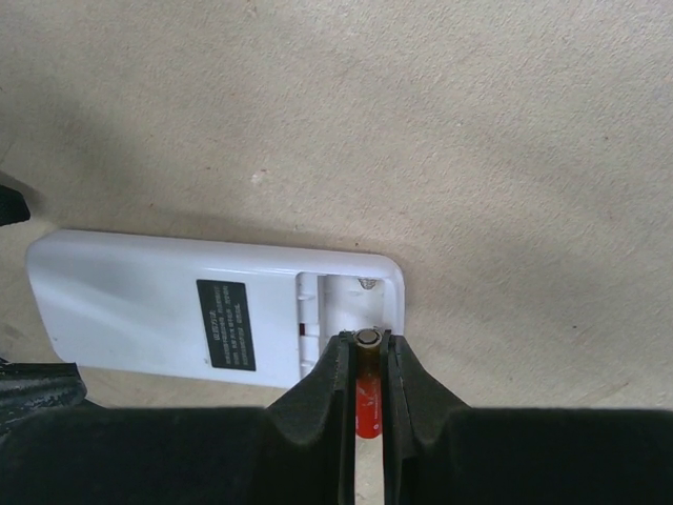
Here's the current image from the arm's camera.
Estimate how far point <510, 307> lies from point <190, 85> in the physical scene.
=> 5.1 inches
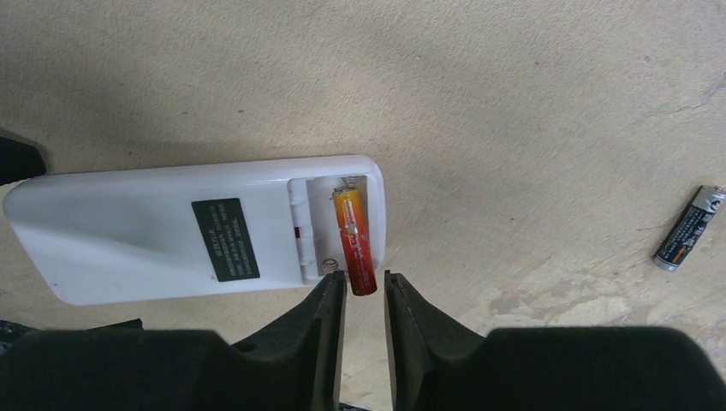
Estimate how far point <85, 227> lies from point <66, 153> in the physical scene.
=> 1.2 inches
